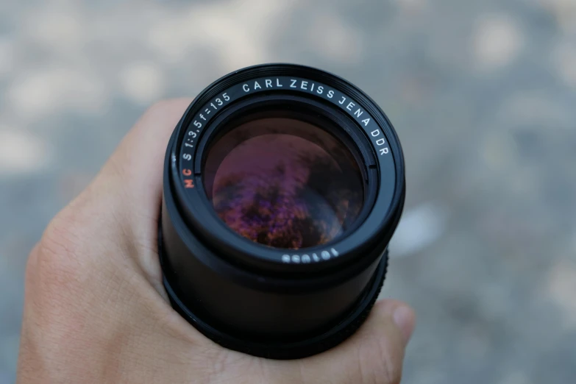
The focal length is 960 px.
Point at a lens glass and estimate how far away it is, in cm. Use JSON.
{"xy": [284, 182], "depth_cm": 24.5}
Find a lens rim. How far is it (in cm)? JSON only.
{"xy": [370, 159], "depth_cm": 23.1}
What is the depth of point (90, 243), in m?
0.254
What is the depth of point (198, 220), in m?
0.213
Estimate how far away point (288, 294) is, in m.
0.212
